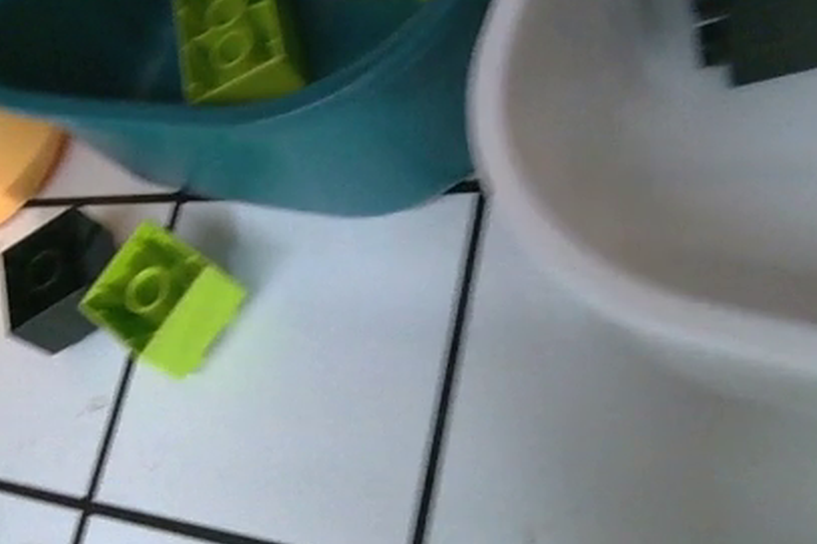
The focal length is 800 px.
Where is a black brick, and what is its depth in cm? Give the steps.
Location: (59, 280)
Edge pixels: (34, 348), (71, 208)
Span in pixels = sqrt((71 - 34)**2 + (348 - 208)**2) = 145 px
True span ~ 4.4 cm
Depth = focal length * true span / span in pixels = 800 * 4.4 / 145 = 24.3 cm
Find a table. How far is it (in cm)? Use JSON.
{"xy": [259, 462], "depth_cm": 20.6}
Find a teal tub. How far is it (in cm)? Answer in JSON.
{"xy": [259, 139], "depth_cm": 16.4}
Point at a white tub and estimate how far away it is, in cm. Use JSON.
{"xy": [659, 241], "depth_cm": 17.4}
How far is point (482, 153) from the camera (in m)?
0.131
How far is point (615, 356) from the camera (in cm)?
17.4
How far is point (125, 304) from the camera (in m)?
0.226
